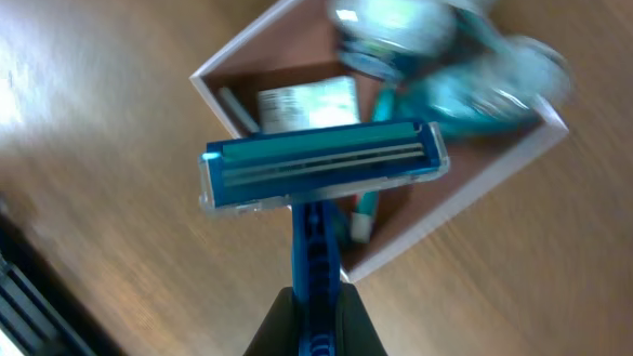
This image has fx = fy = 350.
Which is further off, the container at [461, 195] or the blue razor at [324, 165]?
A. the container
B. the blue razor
A
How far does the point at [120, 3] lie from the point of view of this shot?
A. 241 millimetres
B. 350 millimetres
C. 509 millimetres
B
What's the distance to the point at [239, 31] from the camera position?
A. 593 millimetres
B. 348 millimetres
B
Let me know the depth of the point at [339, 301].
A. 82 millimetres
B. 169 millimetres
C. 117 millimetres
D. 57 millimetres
A
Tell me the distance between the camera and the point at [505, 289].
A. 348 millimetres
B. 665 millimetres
A
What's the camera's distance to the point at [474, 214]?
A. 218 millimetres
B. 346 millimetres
B
